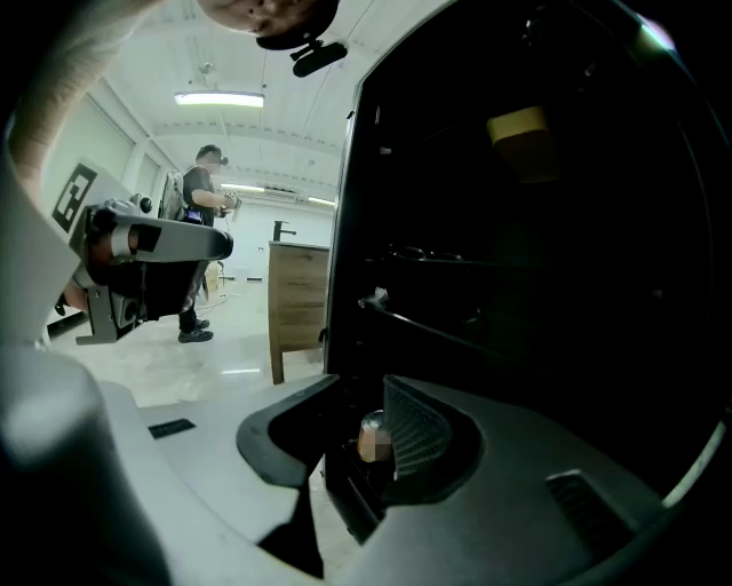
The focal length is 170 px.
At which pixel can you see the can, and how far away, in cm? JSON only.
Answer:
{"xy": [372, 436], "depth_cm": 25.5}

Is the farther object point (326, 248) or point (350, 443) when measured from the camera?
point (326, 248)

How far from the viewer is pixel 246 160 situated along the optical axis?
3.035m

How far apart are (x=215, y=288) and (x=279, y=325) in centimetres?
361.9

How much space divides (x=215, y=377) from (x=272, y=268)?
75.8 centimetres

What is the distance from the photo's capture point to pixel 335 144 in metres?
2.721

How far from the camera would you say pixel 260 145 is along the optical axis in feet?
8.419

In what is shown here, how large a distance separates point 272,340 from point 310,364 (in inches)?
15.87

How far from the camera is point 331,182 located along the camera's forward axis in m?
4.385

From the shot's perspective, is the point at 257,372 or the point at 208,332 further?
the point at 208,332

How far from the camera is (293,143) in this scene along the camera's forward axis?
2.448 meters

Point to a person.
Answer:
(200,183)

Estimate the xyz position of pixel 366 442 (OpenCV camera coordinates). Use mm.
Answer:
(2, 278, 252)

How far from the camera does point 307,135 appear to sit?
7.967 feet

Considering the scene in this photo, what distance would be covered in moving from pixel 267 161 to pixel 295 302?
14.349 feet

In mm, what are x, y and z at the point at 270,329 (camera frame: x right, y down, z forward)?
(-475, 201, 789)

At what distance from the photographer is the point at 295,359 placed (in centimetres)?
113.1

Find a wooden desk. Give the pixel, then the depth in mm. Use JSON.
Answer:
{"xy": [301, 291], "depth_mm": 841}

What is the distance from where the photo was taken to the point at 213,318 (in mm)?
1613

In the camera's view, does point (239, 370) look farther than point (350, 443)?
Yes
